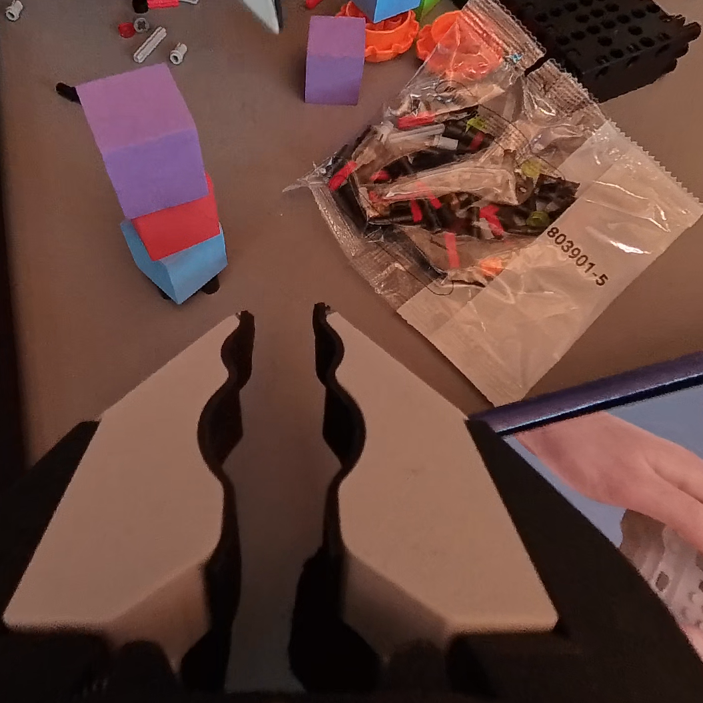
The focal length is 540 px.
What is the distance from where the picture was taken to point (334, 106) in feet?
0.831

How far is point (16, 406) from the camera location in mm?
171

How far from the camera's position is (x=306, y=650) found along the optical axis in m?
0.158

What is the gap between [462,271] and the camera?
0.712ft

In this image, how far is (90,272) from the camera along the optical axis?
0.202 m

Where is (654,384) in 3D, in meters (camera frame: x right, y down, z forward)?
(0.073, 0.008, 0.144)

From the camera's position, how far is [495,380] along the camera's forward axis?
7.94 inches

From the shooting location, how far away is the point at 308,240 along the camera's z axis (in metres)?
0.221

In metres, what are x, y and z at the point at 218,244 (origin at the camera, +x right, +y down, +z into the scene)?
(-0.047, -0.037, 0.180)

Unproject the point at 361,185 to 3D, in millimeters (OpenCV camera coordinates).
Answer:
(2, -68, 226)

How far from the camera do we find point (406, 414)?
9.7cm

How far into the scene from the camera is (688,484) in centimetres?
13.3
